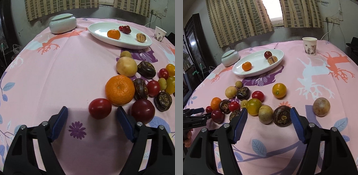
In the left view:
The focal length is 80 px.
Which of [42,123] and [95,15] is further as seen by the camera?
[95,15]

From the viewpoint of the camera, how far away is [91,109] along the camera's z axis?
106 mm

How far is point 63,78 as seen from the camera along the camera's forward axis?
0.523 feet

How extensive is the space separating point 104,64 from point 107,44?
0.098 meters

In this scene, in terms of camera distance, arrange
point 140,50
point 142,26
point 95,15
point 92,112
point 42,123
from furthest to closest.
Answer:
point 95,15 → point 142,26 → point 140,50 → point 92,112 → point 42,123

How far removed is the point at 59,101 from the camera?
13.4 centimetres

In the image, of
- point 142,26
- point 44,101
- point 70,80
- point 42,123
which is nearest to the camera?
point 42,123

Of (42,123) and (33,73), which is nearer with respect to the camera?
(42,123)

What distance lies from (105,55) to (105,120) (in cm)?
15.6

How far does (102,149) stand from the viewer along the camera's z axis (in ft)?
0.296

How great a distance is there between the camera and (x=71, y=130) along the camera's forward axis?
0.108 metres

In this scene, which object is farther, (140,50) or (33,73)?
(140,50)

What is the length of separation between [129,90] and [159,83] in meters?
0.082

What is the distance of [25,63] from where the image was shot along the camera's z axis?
0.196 metres

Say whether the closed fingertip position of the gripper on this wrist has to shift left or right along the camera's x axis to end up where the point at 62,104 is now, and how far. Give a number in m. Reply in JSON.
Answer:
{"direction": "left", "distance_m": 0.049}

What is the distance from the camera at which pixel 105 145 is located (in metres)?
0.093

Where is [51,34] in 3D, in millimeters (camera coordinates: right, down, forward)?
(-180, -258, 317)

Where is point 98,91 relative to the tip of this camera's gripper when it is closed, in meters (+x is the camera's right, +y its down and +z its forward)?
(0.011, -0.024, 0.011)

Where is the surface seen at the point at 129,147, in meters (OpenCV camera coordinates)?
(0.060, 0.089, 0.086)

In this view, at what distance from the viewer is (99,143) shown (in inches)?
3.77

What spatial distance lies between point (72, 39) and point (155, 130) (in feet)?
1.031

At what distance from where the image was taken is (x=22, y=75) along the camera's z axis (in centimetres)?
16.9

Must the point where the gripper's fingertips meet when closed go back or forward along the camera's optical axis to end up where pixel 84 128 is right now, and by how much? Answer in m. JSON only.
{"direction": "back", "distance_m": 0.022}

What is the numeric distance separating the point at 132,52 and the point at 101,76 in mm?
138

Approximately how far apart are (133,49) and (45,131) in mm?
291

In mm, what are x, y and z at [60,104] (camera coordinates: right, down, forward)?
(-44, 29, 130)

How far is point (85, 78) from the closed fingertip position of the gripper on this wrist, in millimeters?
55
